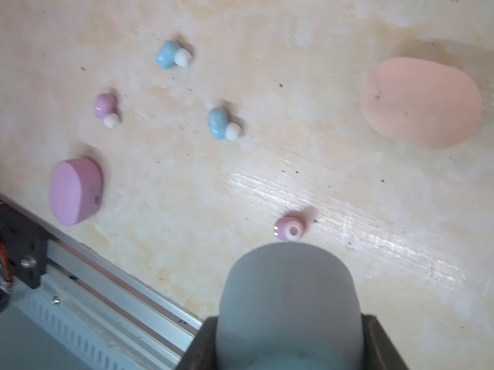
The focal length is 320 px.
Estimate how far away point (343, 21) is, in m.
0.20
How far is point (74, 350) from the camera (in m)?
0.36
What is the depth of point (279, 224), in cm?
22.8
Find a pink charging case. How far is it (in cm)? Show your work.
Pixel: (77, 174)
Edges: (75, 158), (75, 223)
Size in pixels = 223 − 158 = 65 px
Actual size ≈ 5.5 cm
Depth = focal length × actual size / size in pixels = 320 × 5.5 / 65 = 27.1 cm
